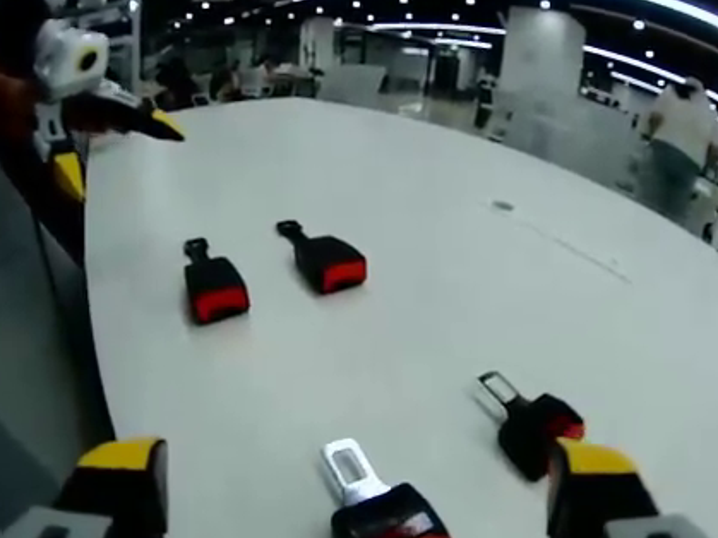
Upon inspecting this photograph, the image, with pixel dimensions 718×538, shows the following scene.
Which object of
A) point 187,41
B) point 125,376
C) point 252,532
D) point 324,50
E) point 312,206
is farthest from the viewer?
point 324,50

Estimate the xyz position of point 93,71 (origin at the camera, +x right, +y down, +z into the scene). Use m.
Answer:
(-0.262, -0.205, 0.249)

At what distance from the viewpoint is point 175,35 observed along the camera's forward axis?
14.812ft

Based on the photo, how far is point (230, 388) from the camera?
0.228 metres

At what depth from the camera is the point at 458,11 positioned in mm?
4658

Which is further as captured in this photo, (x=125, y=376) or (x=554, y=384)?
(x=554, y=384)

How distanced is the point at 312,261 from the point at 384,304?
0.250ft

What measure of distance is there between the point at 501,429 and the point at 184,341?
0.796ft

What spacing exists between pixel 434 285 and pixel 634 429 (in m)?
0.240

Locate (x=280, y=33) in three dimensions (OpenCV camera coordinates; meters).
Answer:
(-1.305, -4.109, 5.208)

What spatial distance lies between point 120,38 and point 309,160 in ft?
5.937

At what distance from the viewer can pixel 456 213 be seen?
1.764 feet

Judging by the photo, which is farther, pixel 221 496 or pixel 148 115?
pixel 148 115

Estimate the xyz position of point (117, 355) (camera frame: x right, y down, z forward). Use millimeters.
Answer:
(-191, 67, 235)

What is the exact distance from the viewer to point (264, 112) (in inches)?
52.12

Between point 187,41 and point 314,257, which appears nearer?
point 314,257

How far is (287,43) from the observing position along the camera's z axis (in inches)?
210.04

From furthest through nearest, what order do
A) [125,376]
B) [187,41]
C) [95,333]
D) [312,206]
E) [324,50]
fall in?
1. [324,50]
2. [187,41]
3. [312,206]
4. [95,333]
5. [125,376]

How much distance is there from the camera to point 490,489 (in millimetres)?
177

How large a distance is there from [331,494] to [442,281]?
0.810 ft

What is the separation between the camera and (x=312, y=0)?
4.970 meters

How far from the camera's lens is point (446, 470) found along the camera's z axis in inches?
7.43

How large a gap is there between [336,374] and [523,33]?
5.571 m
